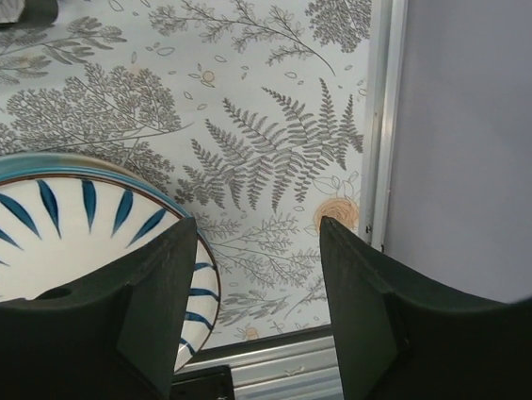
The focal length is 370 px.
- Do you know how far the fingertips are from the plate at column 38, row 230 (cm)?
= 17.5
